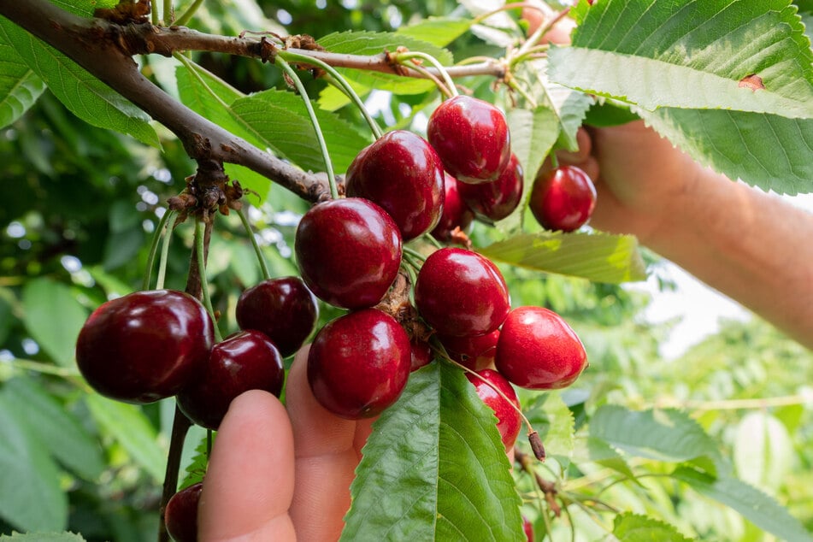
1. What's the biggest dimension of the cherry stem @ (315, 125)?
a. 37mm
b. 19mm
a
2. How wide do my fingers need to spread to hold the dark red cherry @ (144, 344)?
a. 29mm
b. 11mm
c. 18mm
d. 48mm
a
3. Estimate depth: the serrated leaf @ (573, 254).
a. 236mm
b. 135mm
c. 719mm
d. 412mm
a
